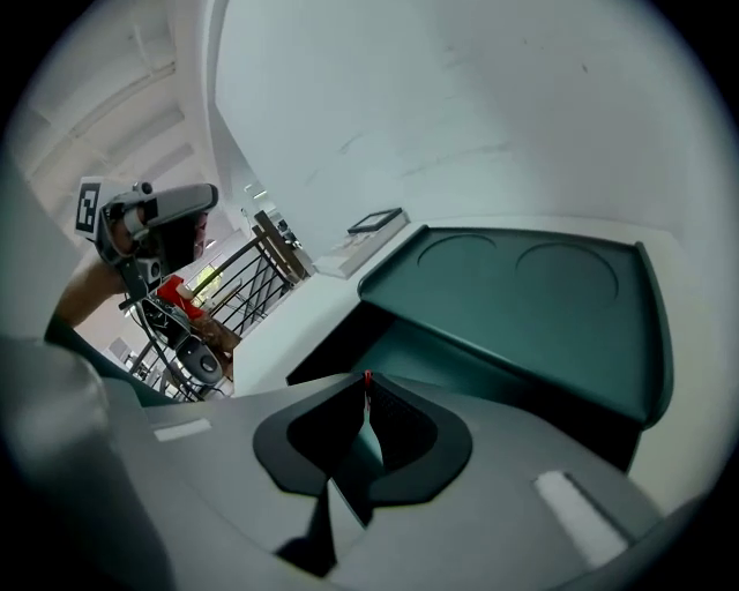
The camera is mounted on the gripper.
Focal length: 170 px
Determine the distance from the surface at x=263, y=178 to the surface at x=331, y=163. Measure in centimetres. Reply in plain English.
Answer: The actual distance between the surface at x=263, y=178 and the surface at x=331, y=163 is close to 83.7 cm.
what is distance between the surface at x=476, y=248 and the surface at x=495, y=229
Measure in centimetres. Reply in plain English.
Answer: The straight-line distance between the surface at x=476, y=248 and the surface at x=495, y=229 is 3.6 cm.
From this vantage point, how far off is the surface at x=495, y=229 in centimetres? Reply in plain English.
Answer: The surface at x=495, y=229 has a depth from the camera of 15.4 cm.
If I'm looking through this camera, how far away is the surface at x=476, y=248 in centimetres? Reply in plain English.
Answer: Measured from the camera, the surface at x=476, y=248 is 15.3 cm away.
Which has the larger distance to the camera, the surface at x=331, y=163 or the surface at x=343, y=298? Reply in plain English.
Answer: Depth comparison of the surface at x=331, y=163 and the surface at x=343, y=298: the farther is the surface at x=331, y=163.
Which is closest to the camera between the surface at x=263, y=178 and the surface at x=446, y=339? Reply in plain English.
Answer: Measured from the camera, the closer of the surface at x=263, y=178 and the surface at x=446, y=339 is the surface at x=446, y=339.
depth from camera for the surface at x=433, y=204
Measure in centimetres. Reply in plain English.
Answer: The camera is separated from the surface at x=433, y=204 by 39.5 cm.
